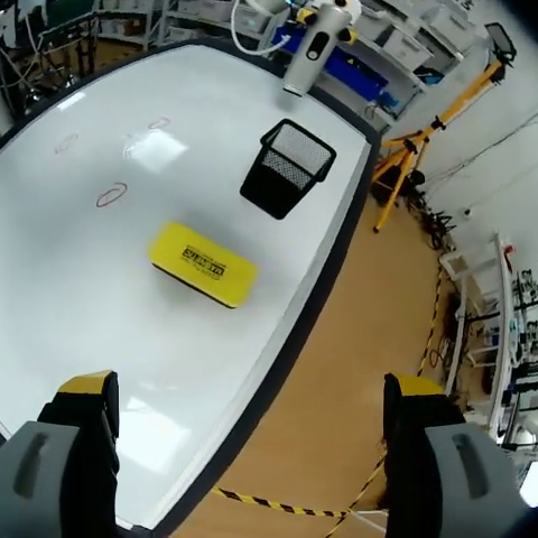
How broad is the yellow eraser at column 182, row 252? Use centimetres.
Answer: 5.2 cm, roughly.
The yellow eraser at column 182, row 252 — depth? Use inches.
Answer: That's 9.1 in.
